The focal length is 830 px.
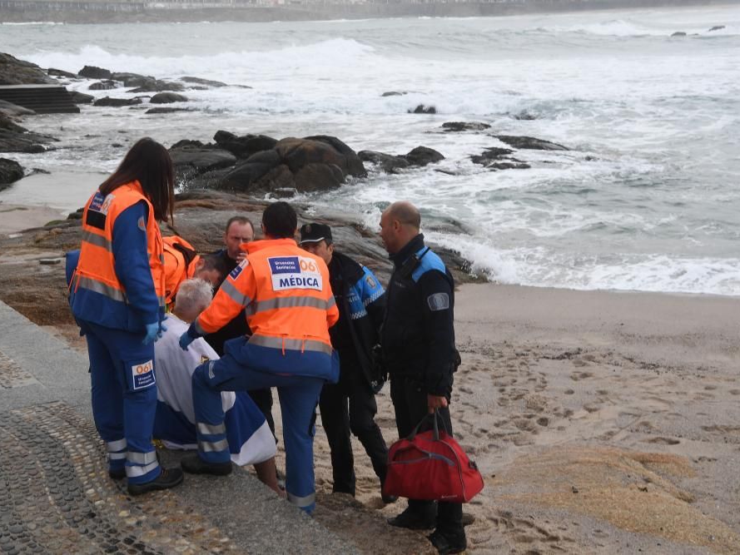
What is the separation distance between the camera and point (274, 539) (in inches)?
134

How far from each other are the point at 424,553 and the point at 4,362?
10.4ft

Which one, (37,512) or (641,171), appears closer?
(37,512)

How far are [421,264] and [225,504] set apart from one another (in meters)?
1.40

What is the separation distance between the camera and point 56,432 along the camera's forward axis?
4407mm

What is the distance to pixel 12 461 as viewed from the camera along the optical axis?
406 centimetres

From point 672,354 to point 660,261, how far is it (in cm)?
396

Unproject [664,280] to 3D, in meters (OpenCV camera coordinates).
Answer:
(3.86, 0.04, 10.85)

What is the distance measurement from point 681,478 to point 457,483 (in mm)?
1958

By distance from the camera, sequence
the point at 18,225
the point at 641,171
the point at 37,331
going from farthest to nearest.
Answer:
the point at 641,171
the point at 18,225
the point at 37,331

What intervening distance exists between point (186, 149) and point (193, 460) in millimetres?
15391

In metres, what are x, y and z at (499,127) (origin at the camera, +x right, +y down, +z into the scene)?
(4.10, -4.76, 26.32)

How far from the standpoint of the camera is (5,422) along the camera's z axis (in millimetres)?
4525

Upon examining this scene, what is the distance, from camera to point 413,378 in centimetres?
403

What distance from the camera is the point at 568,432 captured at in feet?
19.4

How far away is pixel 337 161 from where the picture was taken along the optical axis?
1766 cm

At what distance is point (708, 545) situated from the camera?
4.18 metres

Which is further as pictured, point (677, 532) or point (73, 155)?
point (73, 155)

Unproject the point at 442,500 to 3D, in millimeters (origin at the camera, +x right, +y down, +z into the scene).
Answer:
(339, 1044, 3876)

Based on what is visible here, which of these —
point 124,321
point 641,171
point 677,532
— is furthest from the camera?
point 641,171

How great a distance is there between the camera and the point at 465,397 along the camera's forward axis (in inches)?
263

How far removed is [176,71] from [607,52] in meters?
29.1

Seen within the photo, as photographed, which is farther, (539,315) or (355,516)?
(539,315)
